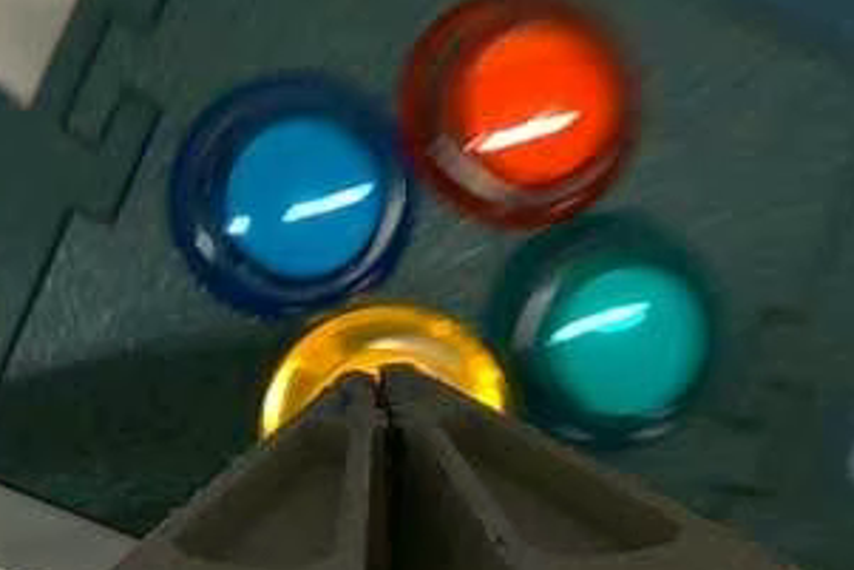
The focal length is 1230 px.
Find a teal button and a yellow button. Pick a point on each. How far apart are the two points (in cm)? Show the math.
Teal button: at (622, 344), depth ≈ 16.4 cm
Yellow button: at (378, 336), depth ≈ 16.4 cm
Difference in the image plane ≈ 3.3 cm
Depth difference = 16.4 - 16.4 = 0.0 cm
Straight-line distance = √(difference in the image plane² + depth difference²) = √(3.3² + 0.0²) = 3.3 cm
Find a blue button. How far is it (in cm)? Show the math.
Location: (305, 180)
Edge pixels: (278, 273), (329, 119)
Apparent span = √((329 - 278)² + (273 - 119)²) = 162 px
True span ≈ 2.1 cm
Distance from the camera = focal length · true span / apparent span = 1230 · 2.1 / 162 = 15.9 cm
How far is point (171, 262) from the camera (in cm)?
16.3
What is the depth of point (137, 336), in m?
0.163
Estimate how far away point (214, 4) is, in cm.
16.4
